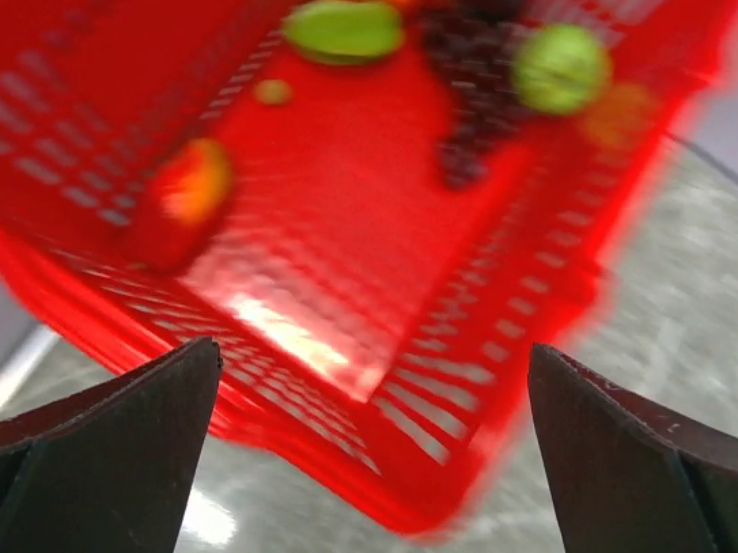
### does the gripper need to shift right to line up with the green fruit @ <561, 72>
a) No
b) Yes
b) Yes

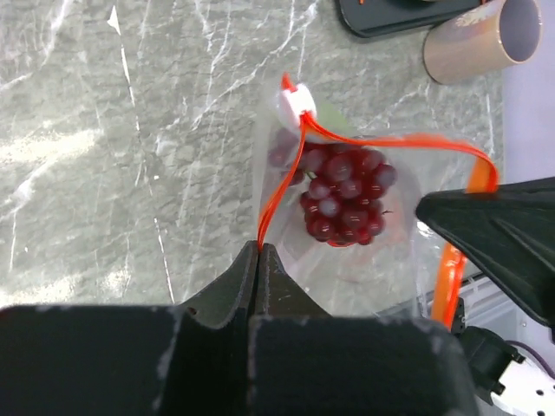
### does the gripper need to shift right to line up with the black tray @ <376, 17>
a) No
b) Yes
b) Yes

